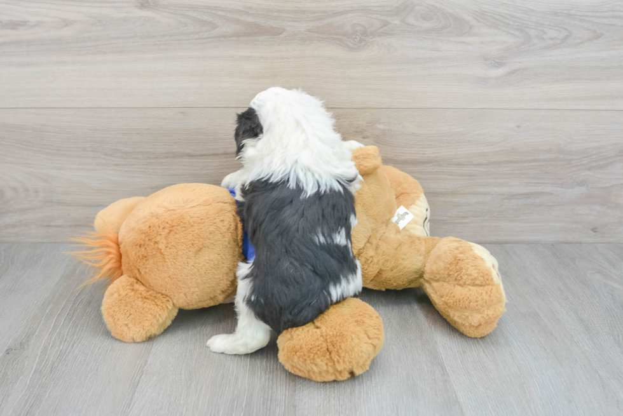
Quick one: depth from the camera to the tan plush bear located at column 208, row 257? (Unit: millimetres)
Close to 621mm.

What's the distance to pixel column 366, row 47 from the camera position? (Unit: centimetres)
The camera is 70.3cm from pixel column 366, row 47.

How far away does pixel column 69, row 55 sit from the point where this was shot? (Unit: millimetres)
Maybe 711mm.

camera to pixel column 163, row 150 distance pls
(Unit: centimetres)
75.5cm, roughly.

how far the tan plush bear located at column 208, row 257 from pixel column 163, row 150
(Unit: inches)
Looks like 8.0in.

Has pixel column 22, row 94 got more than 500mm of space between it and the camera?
Yes

